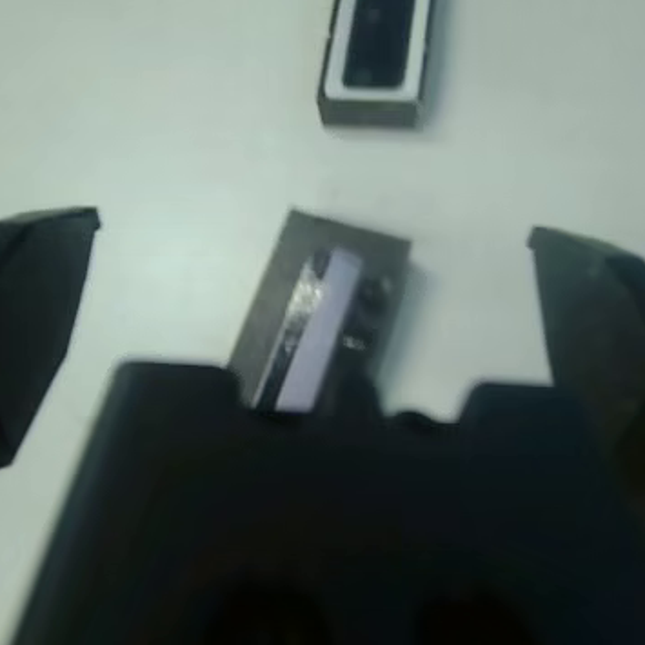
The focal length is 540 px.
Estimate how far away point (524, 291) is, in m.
0.220
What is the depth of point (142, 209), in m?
0.267
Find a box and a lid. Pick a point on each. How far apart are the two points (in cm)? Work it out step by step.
Box: at (384, 22), depth ~ 24.9 cm
Lid: at (320, 313), depth ~ 20.9 cm
Gap across the image ~ 13.5 cm
Depth gap = 24.9 - 20.9 = 4.0 cm
Total distance = sqrt(gap across the image**2 + depth gap**2) = sqrt(13.5**2 + 4.0**2) = 14.1 cm
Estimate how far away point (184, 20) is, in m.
0.305
